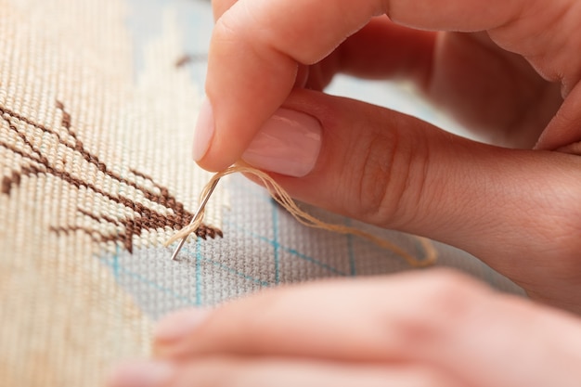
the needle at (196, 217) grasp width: 0.001 metres
